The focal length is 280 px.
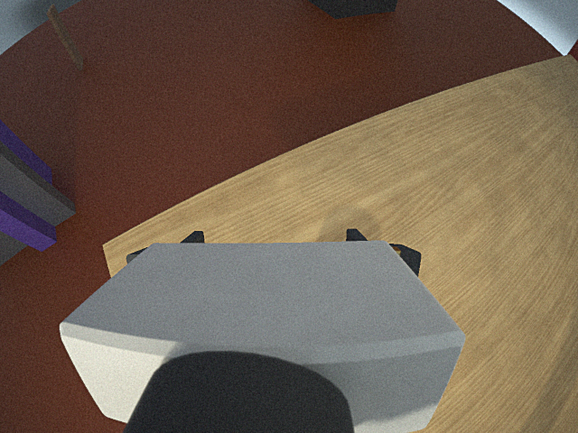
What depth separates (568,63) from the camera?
2.014ft

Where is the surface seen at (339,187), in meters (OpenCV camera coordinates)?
(0.064, -0.038, 0.359)

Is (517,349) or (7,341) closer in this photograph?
(517,349)

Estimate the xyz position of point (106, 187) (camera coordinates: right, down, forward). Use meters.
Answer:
(-0.865, -0.139, 1.149)

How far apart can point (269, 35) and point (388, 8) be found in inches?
42.72

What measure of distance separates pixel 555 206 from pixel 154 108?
165.4 centimetres

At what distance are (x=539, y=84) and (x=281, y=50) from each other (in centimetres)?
141.2

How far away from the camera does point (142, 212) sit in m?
1.101

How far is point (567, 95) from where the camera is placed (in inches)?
20.07

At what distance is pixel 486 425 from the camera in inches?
9.14

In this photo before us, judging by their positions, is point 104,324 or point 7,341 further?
point 7,341

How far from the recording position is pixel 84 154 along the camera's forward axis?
1228mm

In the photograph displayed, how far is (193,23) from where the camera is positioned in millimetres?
1699

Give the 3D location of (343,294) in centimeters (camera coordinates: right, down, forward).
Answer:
(1.3, 1.8, 6.5)

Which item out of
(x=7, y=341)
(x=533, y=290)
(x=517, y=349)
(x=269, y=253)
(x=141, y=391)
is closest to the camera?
(x=141, y=391)

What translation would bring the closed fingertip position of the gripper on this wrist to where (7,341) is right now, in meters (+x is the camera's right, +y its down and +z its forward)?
(-1.401, 0.614, 0.666)

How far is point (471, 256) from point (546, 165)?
1.029 ft

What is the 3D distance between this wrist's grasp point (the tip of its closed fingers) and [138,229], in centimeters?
25.9

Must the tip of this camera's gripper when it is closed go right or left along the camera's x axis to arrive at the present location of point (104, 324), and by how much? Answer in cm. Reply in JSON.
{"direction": "left", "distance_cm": 3.2}

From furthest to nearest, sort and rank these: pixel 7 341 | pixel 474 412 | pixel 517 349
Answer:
1. pixel 7 341
2. pixel 517 349
3. pixel 474 412

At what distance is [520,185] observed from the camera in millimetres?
370

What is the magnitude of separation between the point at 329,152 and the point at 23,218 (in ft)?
4.105

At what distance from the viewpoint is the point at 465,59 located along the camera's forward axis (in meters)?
1.617

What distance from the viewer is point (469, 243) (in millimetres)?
330

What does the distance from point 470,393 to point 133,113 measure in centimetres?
171.6

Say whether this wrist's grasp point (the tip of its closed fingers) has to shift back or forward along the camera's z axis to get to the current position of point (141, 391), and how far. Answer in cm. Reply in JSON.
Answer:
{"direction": "back", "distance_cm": 10.3}
